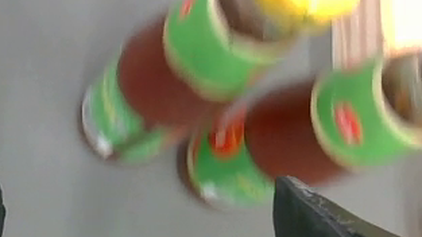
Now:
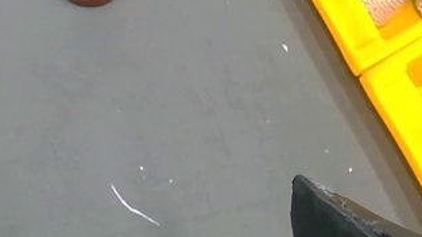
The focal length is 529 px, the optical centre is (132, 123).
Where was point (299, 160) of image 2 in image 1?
out of view
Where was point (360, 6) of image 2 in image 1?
out of view
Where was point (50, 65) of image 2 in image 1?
out of view
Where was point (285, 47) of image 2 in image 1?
out of view
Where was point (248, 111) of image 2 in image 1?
out of view
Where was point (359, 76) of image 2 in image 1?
out of view
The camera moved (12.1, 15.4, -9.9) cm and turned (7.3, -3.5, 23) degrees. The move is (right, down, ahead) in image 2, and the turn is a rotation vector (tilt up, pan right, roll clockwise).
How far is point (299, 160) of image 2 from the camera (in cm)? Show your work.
Match in image 1: out of view, so can't triangulate
Depth ≈ 37.0 cm
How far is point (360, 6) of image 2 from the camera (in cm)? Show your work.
Match in image 1: out of view, so can't triangulate
Depth ≈ 38.2 cm
